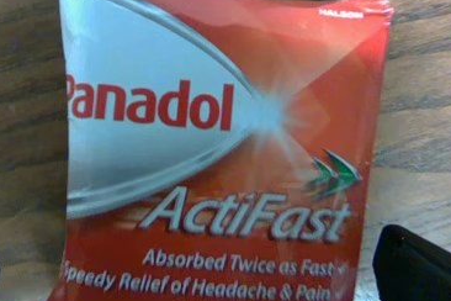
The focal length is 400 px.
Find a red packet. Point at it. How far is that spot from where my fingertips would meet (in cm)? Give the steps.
Where the fingertips would meet: pixel (170, 248), depth ≈ 9.5 cm
Red packet: pixel (223, 79), depth ≈ 7.6 cm
Ahead = object depth − fingertip depth = 7.6 − 9.5 = -1.9 cm
Right of the fingertips ≈ 1.0 cm
Down from the fingertips ≈ -3.9 cm
Distance = √(ahead² + right² + down²) = √((-1.9)² + 1.0² + (-3.9)²) = 4.5 cm
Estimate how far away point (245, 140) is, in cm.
7.6
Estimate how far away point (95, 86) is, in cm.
7.6
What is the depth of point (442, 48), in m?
0.11
